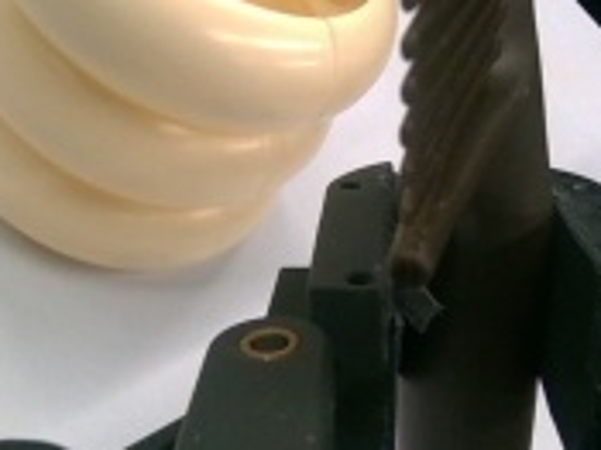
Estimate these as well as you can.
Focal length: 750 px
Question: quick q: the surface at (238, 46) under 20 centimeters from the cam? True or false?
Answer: true

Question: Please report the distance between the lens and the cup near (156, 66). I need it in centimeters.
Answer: 15.9 centimeters

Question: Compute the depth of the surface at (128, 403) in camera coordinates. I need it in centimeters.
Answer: 20.6 centimeters

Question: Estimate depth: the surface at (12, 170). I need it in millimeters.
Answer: 198 millimeters

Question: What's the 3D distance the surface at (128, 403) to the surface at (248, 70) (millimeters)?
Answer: 98 millimeters

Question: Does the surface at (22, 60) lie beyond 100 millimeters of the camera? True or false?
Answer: true

